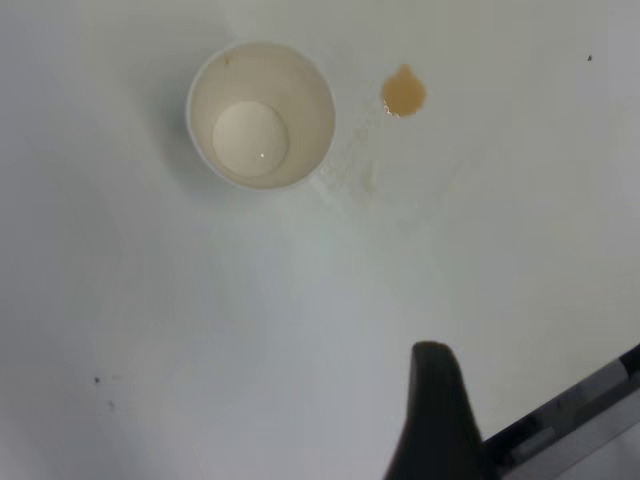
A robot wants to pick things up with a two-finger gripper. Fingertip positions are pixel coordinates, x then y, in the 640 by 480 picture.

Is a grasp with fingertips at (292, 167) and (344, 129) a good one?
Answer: No

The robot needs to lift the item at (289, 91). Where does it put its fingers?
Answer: [[287, 145], [345, 151]]

